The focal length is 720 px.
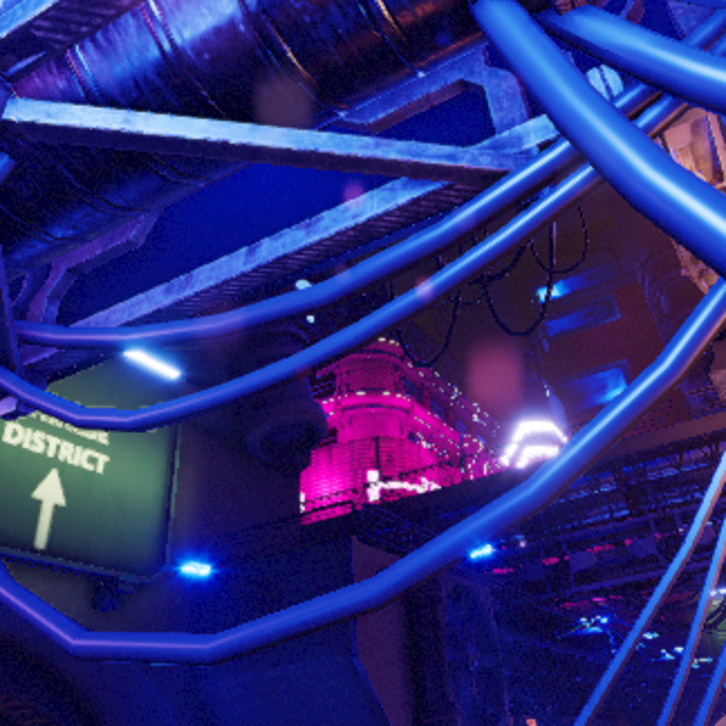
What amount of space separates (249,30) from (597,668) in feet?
135

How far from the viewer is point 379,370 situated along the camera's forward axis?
189 ft

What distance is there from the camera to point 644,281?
7309cm

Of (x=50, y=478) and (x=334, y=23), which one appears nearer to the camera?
(x=334, y=23)

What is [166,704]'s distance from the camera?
1964cm

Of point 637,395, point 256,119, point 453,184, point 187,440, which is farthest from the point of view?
point 187,440

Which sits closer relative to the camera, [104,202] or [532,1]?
[532,1]

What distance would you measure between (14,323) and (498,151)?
3.23 meters

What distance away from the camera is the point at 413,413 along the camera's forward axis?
57039 mm

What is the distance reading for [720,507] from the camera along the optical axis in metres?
30.6

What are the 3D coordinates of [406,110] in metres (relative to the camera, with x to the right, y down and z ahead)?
(0.29, -1.64, 4.41)

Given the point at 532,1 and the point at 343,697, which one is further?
the point at 343,697

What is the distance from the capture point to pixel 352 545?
1946 centimetres

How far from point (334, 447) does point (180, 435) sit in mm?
31756

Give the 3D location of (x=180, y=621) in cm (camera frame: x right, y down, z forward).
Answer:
(-479, 661, 2068)

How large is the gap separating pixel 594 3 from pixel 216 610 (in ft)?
66.7

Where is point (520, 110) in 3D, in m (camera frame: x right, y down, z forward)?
(0.90, -1.44, 3.83)

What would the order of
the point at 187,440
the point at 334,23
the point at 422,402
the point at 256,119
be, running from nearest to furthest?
the point at 334,23
the point at 256,119
the point at 187,440
the point at 422,402

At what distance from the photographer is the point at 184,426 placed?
2277 centimetres

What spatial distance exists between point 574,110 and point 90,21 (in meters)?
2.01

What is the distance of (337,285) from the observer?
364cm

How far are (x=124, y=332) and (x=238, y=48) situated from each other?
1948 mm

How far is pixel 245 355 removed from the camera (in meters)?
24.0
